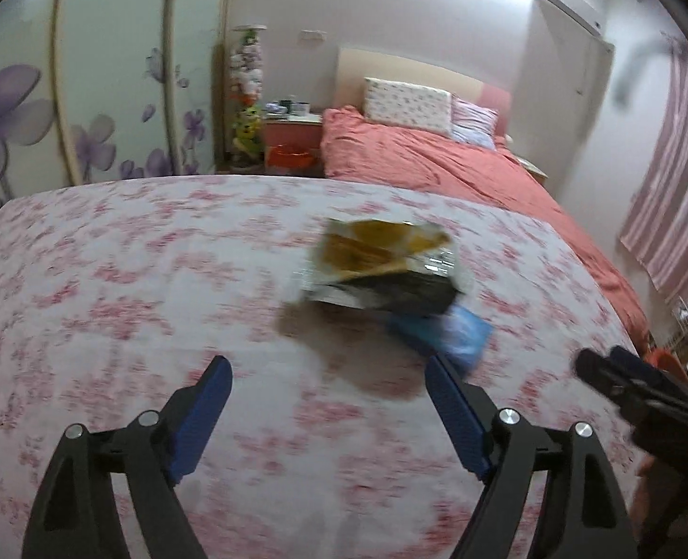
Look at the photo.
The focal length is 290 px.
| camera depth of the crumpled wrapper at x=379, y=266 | 186 millimetres |
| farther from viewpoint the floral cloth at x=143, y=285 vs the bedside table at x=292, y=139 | the bedside table |
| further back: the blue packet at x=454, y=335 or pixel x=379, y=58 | pixel x=379, y=58 |
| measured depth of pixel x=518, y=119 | 1960 millimetres |
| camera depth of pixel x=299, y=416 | 153 millimetres |
